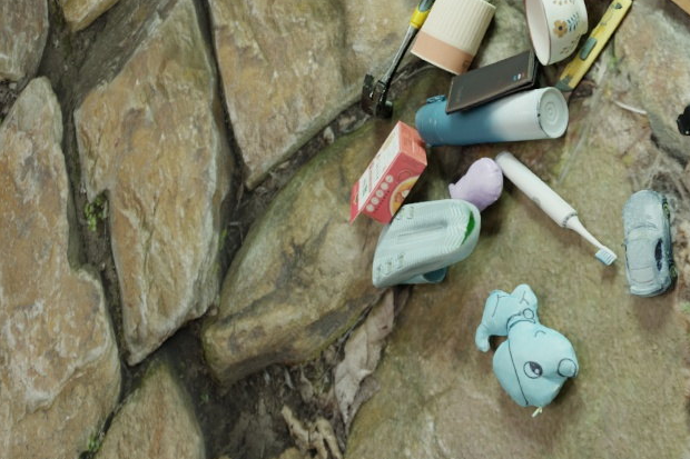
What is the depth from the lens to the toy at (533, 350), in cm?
120.9
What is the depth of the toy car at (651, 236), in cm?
114.6
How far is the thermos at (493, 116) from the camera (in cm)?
132.6
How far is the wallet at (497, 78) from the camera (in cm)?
131.3
